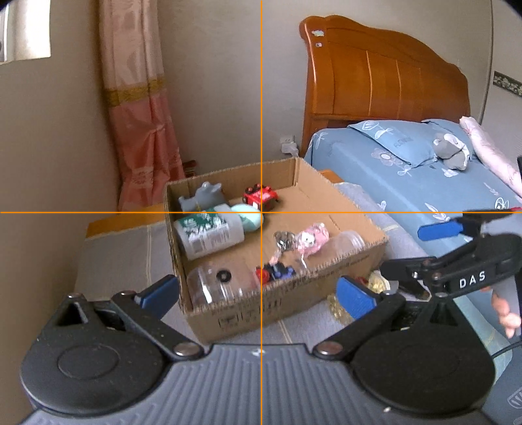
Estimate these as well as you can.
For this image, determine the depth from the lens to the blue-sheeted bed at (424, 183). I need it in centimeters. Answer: 76.7 centimeters.
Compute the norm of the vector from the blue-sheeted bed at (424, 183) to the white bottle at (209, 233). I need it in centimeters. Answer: 84.7 centimeters.
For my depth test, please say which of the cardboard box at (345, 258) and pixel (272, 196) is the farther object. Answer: Pixel (272, 196).
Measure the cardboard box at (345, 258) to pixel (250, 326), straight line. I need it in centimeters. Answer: 12.9 centimeters.
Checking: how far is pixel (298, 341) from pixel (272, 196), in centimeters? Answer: 23.5 centimeters.
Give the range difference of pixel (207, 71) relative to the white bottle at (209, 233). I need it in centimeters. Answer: 68.0 centimeters.
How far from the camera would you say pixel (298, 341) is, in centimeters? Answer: 25.4 centimeters.
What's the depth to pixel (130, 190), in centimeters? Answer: 80.2 centimeters.
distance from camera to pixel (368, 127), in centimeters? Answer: 105.3 centimeters.
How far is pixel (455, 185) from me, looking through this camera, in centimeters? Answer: 77.4 centimeters.
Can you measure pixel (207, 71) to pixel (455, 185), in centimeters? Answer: 122.5 centimeters.
